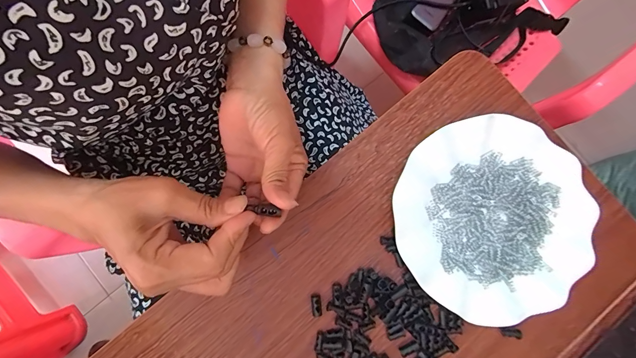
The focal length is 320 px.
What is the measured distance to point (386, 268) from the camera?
0.323m

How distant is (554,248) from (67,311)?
98.8cm

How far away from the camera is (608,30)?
115.8cm

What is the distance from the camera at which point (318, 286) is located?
317 mm

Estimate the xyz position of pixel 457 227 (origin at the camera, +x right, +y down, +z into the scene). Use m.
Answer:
(0.137, 0.047, 0.325)

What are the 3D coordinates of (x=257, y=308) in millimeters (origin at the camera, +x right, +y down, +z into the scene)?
(-60, 126, 314)

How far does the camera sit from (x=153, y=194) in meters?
0.211

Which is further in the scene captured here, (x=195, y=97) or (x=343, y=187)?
(x=343, y=187)

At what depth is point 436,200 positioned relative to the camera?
12.77 inches

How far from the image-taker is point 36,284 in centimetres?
77.3

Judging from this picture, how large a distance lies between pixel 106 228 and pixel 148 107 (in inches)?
3.68

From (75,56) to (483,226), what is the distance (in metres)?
0.354

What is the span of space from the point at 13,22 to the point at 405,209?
30.7 cm

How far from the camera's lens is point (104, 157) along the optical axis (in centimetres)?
34.0

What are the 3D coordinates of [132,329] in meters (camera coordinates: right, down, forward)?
(-0.179, 0.146, 0.303)

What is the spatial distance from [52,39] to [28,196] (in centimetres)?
14.9

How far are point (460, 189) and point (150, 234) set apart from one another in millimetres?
280

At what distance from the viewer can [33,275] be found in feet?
2.535

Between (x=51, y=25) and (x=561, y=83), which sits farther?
(x=561, y=83)

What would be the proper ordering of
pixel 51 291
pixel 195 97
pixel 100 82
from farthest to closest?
pixel 51 291, pixel 195 97, pixel 100 82

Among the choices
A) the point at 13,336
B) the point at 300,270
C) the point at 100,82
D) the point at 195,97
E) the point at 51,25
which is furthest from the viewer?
the point at 13,336

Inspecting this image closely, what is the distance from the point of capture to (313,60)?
0.485 m

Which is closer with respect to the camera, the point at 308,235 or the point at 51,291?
the point at 308,235
